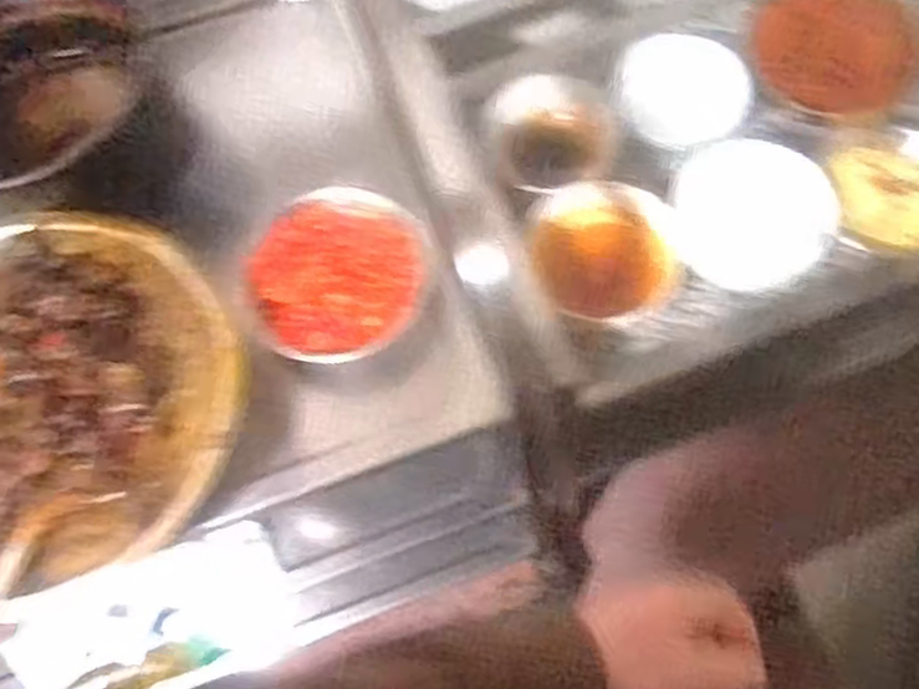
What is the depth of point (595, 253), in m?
0.847
